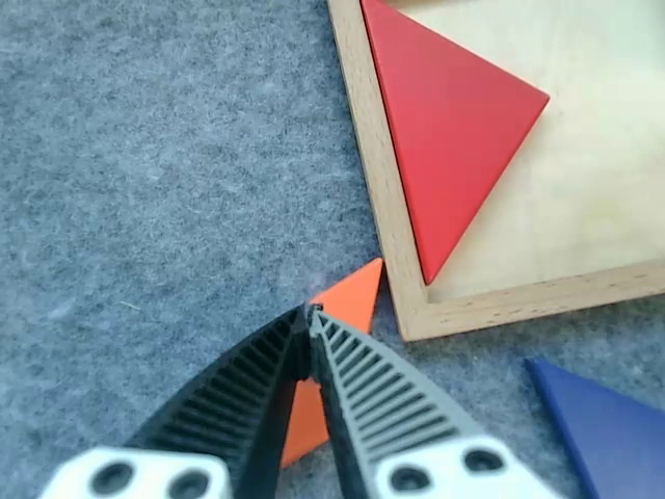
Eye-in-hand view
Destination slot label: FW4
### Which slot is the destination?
FW4

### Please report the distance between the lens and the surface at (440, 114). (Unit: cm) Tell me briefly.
Around 14.1 cm.

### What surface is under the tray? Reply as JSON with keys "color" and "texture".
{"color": "grey", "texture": "felt-like"}

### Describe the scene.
A gripper with dark ribbed fingers reaches over an orange piece lying beside a light wooden tray. A red triangle sits inside the tray, and part of a blue piece is visible at the lower right. Everything rests on a grey, felt-like surface.

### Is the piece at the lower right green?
No, it's blue.

